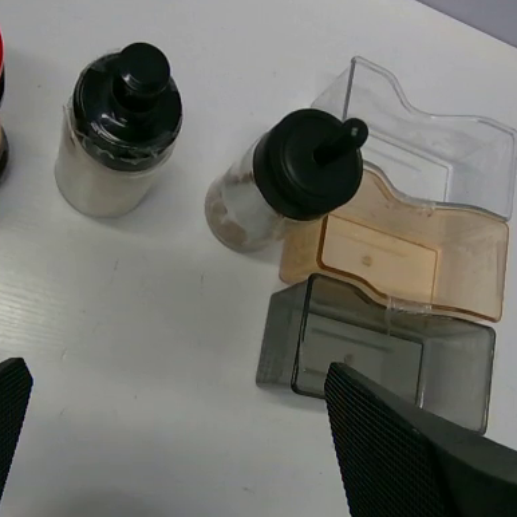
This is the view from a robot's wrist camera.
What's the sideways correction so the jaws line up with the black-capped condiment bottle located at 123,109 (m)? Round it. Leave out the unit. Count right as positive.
-0.03
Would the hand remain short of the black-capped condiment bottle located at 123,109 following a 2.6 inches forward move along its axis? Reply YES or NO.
YES.
